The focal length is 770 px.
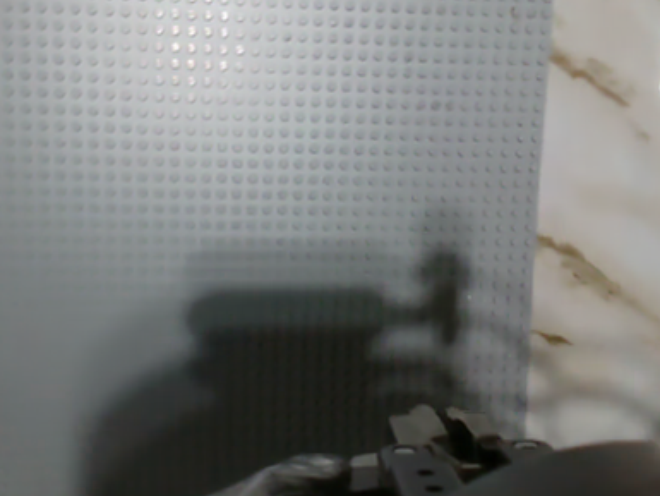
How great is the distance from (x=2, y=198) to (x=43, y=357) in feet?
0.28

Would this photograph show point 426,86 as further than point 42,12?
Yes

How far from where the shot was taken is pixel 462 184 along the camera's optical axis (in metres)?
0.42

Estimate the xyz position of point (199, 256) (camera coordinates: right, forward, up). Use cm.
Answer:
(-6.8, 40.3, -0.4)

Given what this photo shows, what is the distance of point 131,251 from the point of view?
39.7 centimetres

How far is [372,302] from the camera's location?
421 mm

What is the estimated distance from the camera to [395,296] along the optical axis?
42.2 centimetres

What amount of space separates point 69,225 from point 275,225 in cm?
10.5

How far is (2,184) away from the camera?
38.4 centimetres

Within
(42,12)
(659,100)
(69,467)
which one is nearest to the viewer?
(42,12)

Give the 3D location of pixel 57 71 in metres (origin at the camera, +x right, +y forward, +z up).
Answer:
(-0.135, 0.382, 0.087)

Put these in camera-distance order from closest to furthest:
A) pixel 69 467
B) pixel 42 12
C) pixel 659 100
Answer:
pixel 42 12 → pixel 69 467 → pixel 659 100

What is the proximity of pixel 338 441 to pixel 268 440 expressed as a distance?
39 millimetres

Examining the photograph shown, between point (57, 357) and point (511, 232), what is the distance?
0.25m

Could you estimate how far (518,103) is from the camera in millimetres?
420

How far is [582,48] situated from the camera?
1.390 ft

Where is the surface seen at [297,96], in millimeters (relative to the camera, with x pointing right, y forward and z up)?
(-17, 402, 78)

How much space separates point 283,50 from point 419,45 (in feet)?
0.23

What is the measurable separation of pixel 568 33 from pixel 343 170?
14.1 cm

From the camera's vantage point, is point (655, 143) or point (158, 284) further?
point (655, 143)

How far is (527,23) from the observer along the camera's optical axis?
41.6 cm

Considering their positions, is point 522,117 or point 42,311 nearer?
point 42,311

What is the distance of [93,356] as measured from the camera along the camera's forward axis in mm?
400
